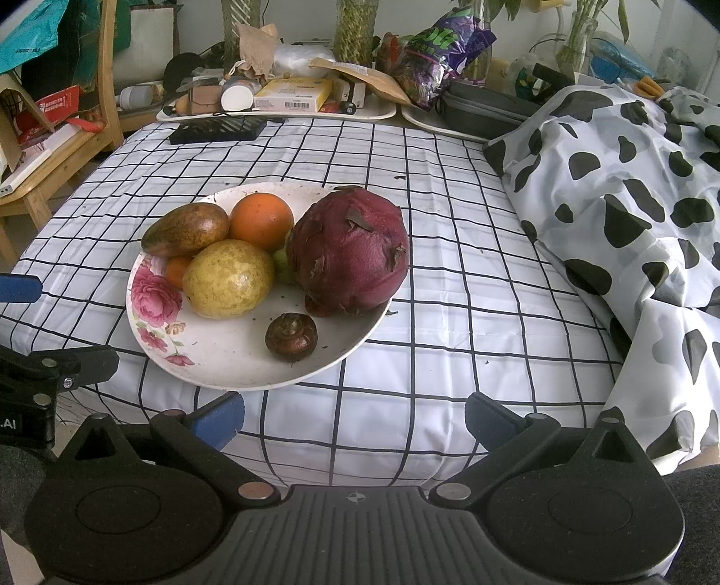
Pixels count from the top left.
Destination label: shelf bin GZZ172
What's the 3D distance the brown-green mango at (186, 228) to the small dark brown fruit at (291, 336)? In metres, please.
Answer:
0.106 m
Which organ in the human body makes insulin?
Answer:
The pancreas
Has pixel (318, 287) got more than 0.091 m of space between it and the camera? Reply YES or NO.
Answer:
YES
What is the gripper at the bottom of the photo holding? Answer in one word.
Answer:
Nothing
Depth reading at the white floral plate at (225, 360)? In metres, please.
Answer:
0.210 m
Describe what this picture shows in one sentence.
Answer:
A gripper faces a table with a white and black grid cloth, where a floral plate holds several fruits beside a black-spotted white cloth, with clutter and vases behind.
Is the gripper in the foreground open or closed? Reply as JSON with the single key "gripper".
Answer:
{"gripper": "open"}
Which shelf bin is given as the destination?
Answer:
Shelf bin GZZ172
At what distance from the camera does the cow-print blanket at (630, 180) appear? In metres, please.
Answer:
0.296 m
